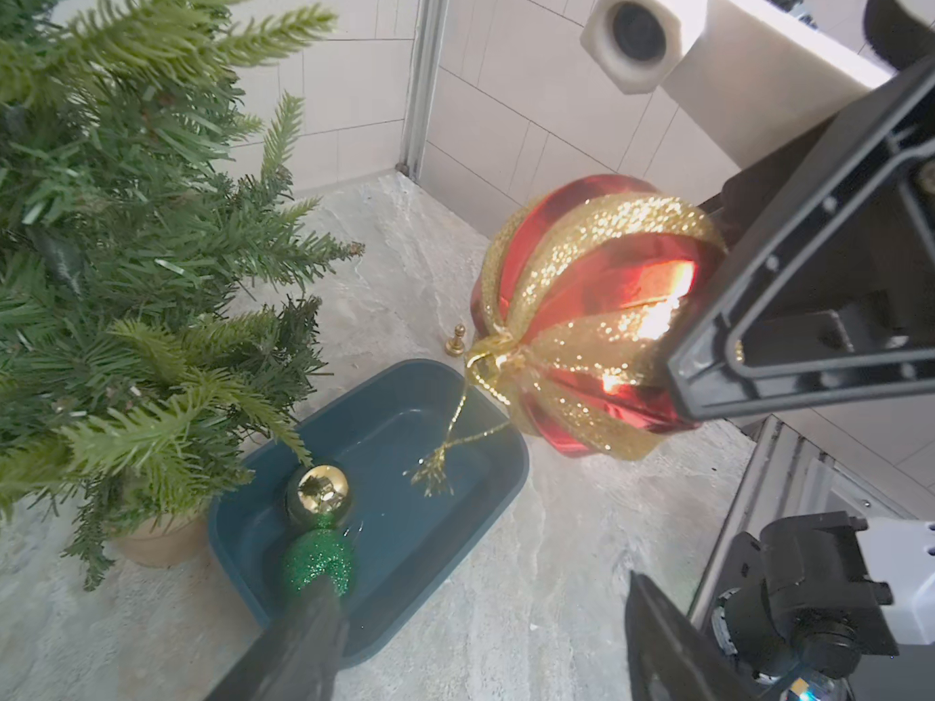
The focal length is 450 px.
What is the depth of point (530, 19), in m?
0.63
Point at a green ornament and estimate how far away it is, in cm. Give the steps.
Position in the image: (318, 553)
Edges: (283, 560), (354, 563)
Apparent span = sqrt((354 - 283)^2 + (563 - 560)^2) = 71 px
Real span: about 4.9 cm
Depth = focal length * real span / apparent span = 450 * 4.9 / 71 = 31.1 cm
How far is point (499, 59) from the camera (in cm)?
67.6
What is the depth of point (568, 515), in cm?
44.8
